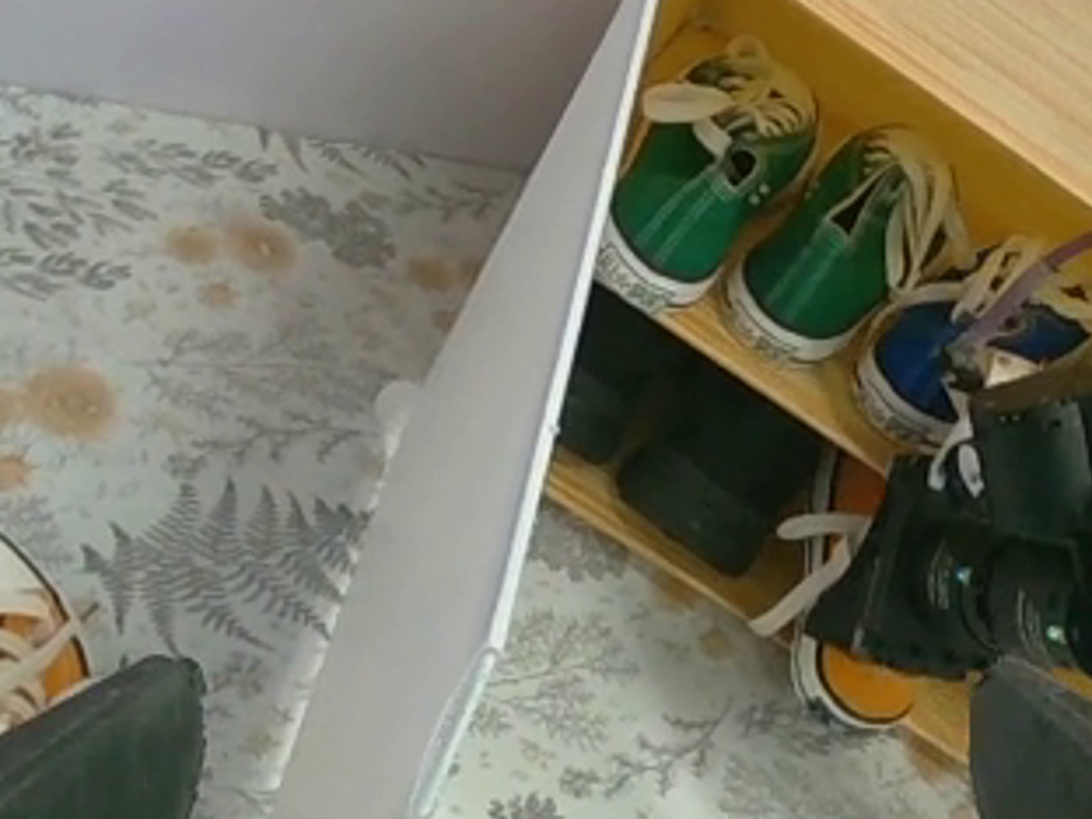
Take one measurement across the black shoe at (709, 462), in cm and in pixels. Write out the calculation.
Physical size ≈ 7.7 cm
Endpoints: (666, 431), (780, 513)
Size in the image = sqrt((780 - 666)^2 + (513 - 431)^2) = 140 px
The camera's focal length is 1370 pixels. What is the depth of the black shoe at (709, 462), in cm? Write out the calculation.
Depth = focal length * physical size / size in the image = 1370 * 7.7 / 140 = 75.3 cm
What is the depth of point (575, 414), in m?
0.745
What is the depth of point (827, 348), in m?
0.679
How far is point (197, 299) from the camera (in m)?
0.738
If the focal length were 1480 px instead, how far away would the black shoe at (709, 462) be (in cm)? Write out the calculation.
Depth = focal length * physical size / size in the image = 1480 * 7.7 / 140 = 81.4 cm
